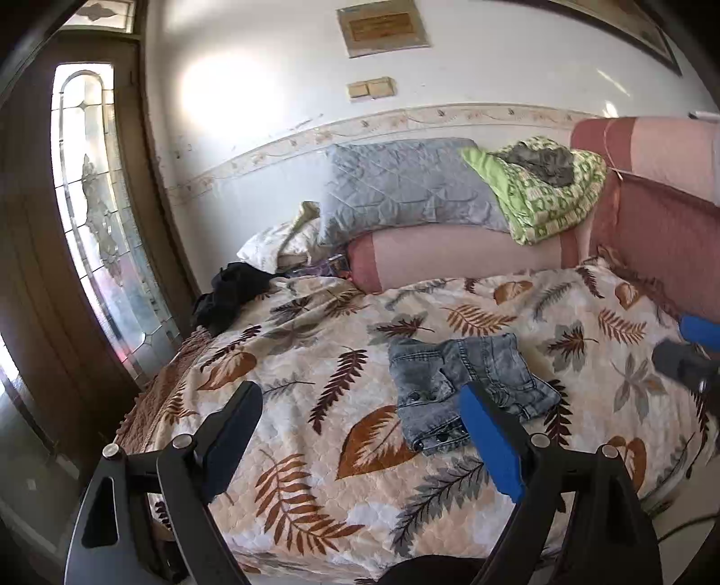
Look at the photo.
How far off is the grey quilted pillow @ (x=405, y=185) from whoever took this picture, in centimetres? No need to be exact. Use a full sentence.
The distance between the lens and the grey quilted pillow @ (x=405, y=185) is 78 centimetres.

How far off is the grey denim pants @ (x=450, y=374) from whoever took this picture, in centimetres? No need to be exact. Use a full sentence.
The distance between the lens and the grey denim pants @ (x=450, y=374) is 40 centimetres.

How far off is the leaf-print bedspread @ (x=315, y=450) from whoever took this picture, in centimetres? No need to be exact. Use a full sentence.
The distance between the lens and the leaf-print bedspread @ (x=315, y=450) is 37 centimetres.

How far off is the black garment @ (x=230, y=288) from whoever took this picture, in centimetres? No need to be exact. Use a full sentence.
The distance between the lens and the black garment @ (x=230, y=288) is 85 centimetres.

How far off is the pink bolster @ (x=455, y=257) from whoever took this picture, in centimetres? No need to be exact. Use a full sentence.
The distance between the lens and the pink bolster @ (x=455, y=257) is 80 centimetres.

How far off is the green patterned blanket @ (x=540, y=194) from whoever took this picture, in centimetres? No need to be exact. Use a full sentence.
The distance between the lens and the green patterned blanket @ (x=540, y=194) is 60 centimetres.

